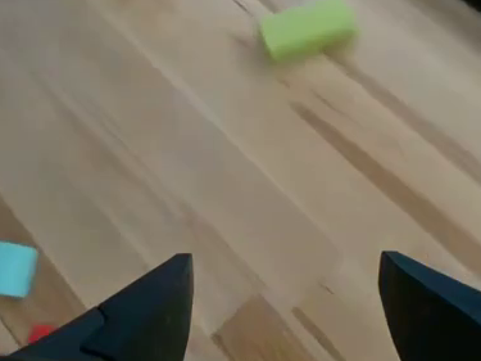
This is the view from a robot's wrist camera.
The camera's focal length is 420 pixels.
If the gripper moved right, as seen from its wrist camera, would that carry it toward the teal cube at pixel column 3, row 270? no
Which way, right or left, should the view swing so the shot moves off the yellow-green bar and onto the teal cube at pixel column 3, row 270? left
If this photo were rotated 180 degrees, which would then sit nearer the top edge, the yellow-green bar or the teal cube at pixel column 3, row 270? the teal cube
